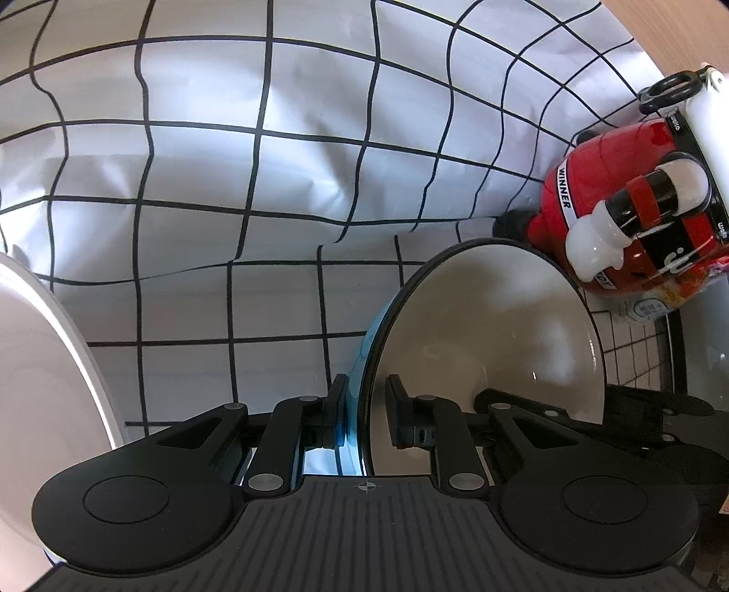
- Do you see a bowl anywhere?
= yes
- Depth of the spot at <395, 92> from the viewer? In mm, please. Just the number.
= 143
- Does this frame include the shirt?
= no
- Are the camera and the spot at <502, 122> more than 80 mm apart?
= yes
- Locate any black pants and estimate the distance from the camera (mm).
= no black pants visible
